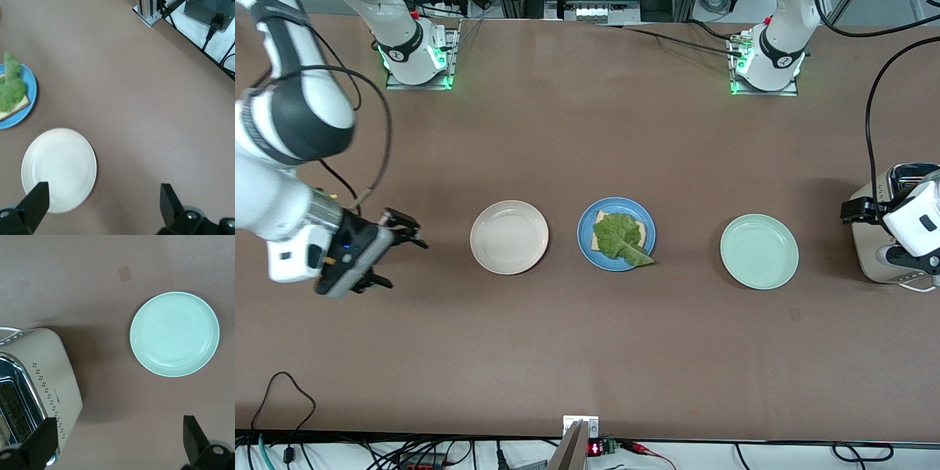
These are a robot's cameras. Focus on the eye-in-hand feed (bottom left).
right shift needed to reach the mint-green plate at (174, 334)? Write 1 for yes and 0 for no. 1
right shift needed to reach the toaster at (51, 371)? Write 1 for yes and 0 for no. 0
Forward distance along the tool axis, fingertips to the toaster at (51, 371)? Estimated 25.7 cm.
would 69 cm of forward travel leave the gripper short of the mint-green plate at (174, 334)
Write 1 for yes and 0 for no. 0
